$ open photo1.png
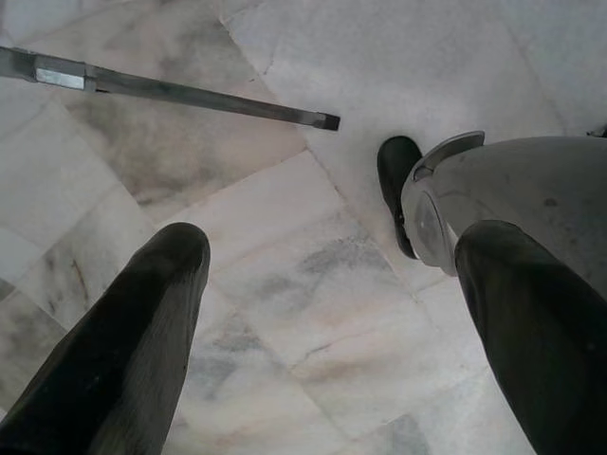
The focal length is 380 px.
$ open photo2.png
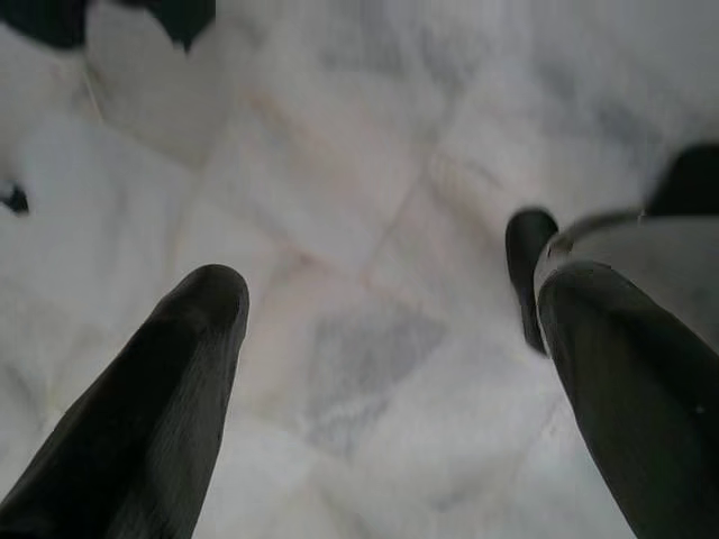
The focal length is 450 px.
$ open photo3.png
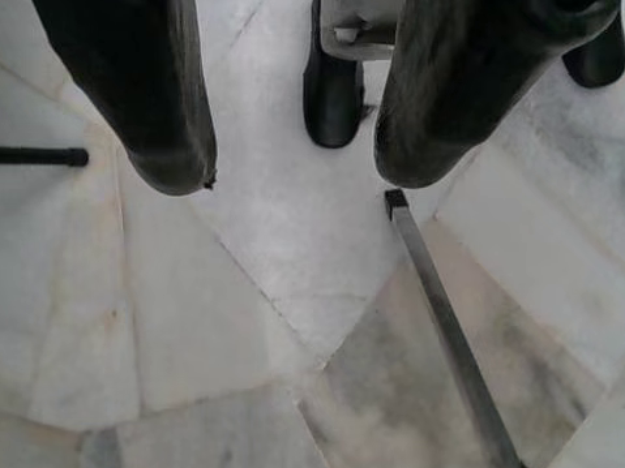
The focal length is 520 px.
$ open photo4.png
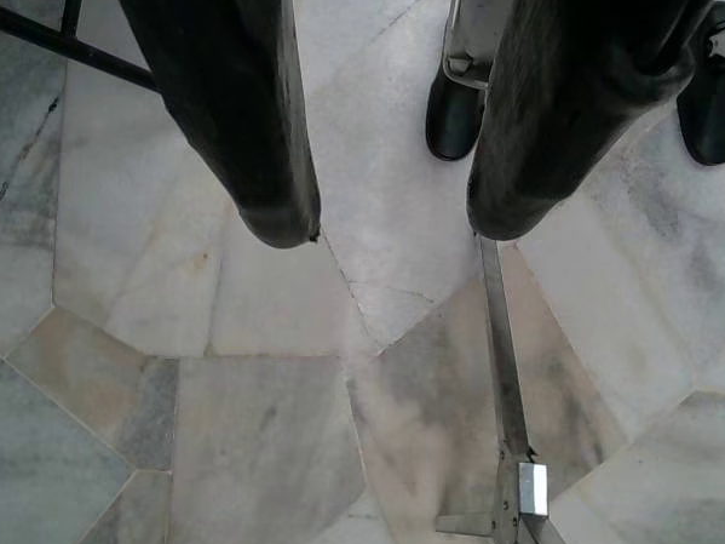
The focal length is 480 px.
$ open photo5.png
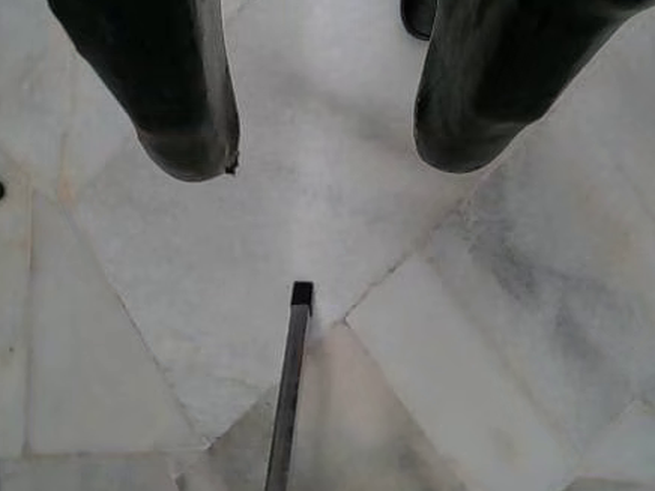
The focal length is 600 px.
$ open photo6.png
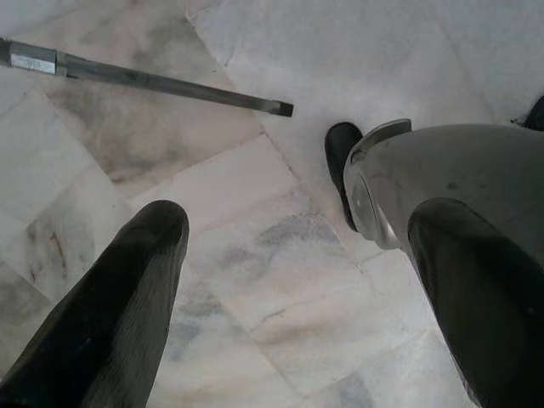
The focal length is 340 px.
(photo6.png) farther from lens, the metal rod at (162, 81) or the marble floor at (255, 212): the marble floor
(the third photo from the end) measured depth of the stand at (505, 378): 40 cm
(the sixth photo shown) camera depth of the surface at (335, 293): 63 cm
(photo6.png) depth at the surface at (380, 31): 51 cm
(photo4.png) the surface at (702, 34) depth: 57 cm
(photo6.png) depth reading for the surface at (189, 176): 60 cm
